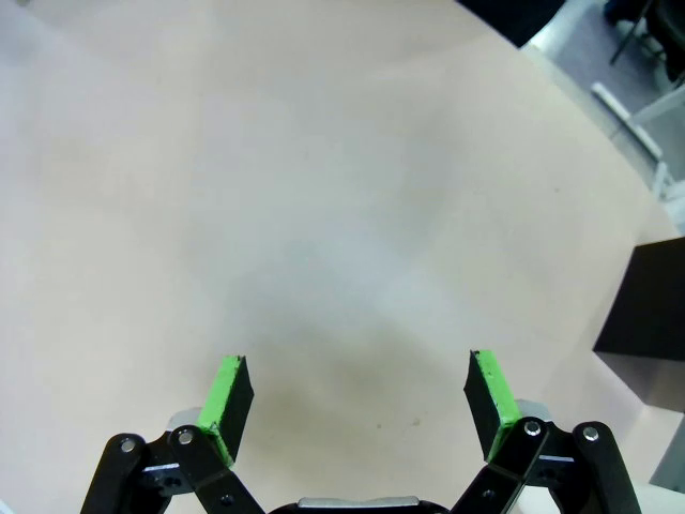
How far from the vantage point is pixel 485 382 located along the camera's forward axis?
0.371 ft

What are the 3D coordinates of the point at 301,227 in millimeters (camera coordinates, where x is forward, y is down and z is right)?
(254, -24, -27)

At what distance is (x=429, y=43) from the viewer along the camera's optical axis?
0.28 m

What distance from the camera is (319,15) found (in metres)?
0.27

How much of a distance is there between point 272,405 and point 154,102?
230 millimetres

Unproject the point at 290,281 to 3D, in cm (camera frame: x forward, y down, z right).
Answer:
(25.0, 1.0, -3.3)

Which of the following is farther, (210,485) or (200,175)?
(200,175)

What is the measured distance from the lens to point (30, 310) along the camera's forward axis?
0.723ft

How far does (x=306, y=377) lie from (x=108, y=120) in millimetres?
235

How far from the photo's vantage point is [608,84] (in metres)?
1.33

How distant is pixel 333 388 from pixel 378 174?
0.483 feet

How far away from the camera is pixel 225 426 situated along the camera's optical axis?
0.10 m

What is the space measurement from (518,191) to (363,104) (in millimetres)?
136

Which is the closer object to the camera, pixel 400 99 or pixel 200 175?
pixel 200 175

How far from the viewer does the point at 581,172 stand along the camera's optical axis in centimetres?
29.1

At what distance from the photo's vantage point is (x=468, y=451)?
0.26 meters

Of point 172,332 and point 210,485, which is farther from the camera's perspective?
point 172,332

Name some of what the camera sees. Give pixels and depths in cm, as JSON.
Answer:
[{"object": "black box", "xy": [644, 311], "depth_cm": 24.3}]
